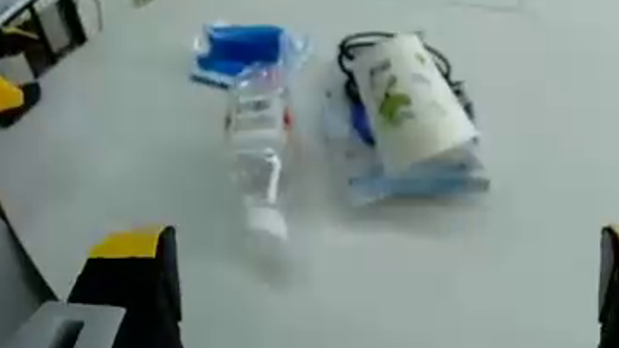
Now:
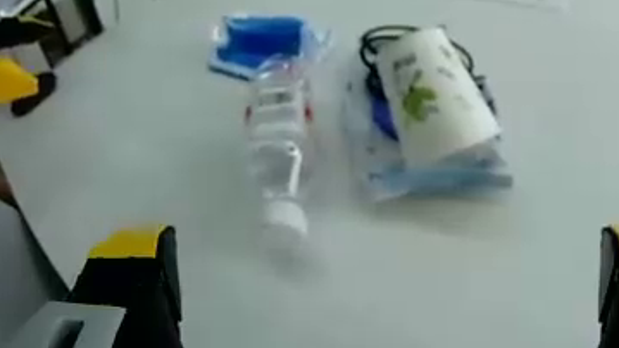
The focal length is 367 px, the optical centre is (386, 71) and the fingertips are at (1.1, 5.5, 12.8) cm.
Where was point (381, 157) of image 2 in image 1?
[360, 162]
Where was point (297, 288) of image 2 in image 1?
[281, 292]
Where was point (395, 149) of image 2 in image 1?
[373, 154]
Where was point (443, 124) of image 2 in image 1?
[419, 130]
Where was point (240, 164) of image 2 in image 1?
[222, 171]
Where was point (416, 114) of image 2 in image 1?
[392, 120]
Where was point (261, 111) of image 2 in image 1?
[240, 118]
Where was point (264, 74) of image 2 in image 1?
[244, 82]
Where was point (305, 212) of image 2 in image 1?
[285, 218]
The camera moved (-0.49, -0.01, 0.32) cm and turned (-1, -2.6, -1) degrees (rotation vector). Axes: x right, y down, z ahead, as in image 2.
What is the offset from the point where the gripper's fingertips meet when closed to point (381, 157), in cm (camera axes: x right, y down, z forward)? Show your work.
In image 1: (360, 162)
Lens distortion: small
Without the rotation = (360, 162) rotated by (1, 2.6, 1) degrees = (375, 155)
Disparity in x = 375 − 381 = -6 px, too small to triangulate
Depth by eye ≈ 26.9 cm
Right of the camera = (x − centre x) × depth ÷ focal length = (381 − 386) × 26.9 ÷ 367 = -0.4 cm
Down from the camera = (y − centre y) × depth ÷ focal length = (157 − 71) × 26.9 ÷ 367 = 6.3 cm
From the fingertips = (right, down, depth) − fingertips = (-0.4, 6.3, 26.9) − (1.1, 5.5, 12.8) = (-1.5, 0.8, 14.1) cm
Would closing now pinch that exact spot? no
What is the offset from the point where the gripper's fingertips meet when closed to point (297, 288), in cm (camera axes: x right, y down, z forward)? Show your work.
In image 1: (281, 292)
Lens distortion: too large to triangulate
Depth by eye ≈ 19.0 cm
Right of the camera ≈ -5.4 cm
Down from the camera ≈ 13.2 cm
From the fingertips = (right, down, depth) − fingertips = (-5.4, 13.2, 19.0) − (1.1, 5.5, 12.8) = (-6.5, 7.7, 6.2) cm
Would closing now pinch that exact spot? no
